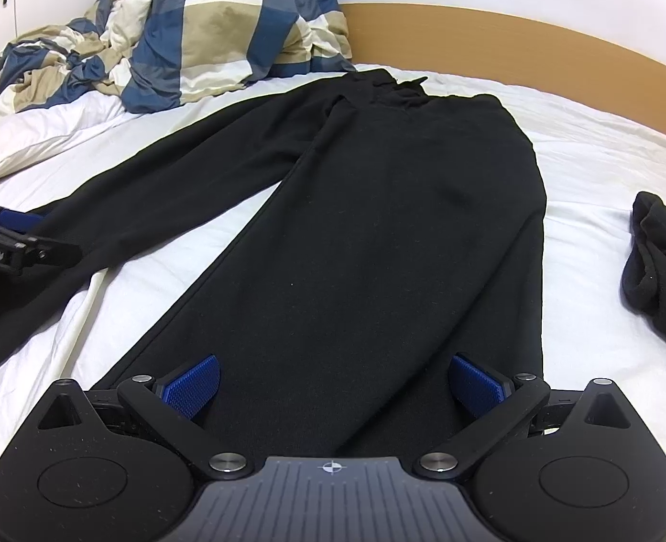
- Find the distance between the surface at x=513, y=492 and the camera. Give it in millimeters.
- 46 millimeters.
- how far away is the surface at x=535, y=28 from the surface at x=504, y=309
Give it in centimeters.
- 98.9 centimeters.
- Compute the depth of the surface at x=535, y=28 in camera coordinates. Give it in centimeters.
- 70.3 centimeters.
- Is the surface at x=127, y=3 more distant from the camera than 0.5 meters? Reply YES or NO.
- YES.
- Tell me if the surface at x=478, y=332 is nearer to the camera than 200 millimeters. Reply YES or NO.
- YES.
